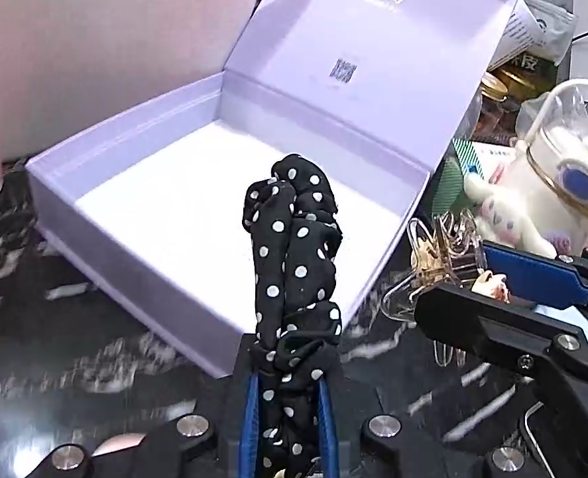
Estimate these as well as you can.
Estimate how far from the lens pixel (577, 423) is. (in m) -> 0.072
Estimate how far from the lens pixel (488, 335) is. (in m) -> 0.099
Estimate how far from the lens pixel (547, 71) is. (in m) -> 0.454
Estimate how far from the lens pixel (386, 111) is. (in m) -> 0.332
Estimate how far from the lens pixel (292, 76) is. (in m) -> 0.353
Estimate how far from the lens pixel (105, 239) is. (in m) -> 0.209
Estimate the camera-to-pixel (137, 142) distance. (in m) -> 0.315
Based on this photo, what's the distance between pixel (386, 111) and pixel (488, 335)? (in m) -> 0.270
